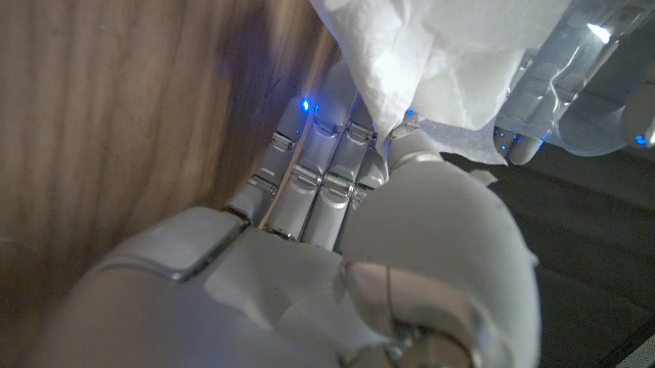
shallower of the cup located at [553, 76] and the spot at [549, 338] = the cup located at [553, 76]
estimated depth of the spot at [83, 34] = 6 cm
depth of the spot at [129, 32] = 7 cm
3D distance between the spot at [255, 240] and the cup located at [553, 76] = 21 cm
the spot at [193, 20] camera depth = 9 cm
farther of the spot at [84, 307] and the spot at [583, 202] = the spot at [583, 202]
